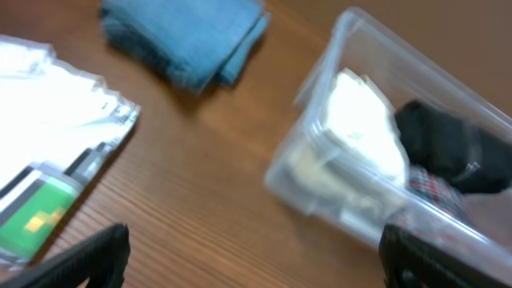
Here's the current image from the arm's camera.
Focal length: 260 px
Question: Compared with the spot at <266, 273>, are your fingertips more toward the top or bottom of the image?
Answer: top

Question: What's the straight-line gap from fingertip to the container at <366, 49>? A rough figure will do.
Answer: 38 cm

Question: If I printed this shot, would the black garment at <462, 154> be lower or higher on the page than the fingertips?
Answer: higher

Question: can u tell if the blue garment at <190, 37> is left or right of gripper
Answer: left

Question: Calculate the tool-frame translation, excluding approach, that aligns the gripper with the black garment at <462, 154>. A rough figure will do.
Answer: right by 29 cm; down by 10 cm

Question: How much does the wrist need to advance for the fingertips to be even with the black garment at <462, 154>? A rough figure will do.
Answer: 25 cm

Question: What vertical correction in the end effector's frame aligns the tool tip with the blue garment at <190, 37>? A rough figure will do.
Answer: up by 5 cm

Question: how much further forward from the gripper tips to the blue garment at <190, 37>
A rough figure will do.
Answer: 30 cm

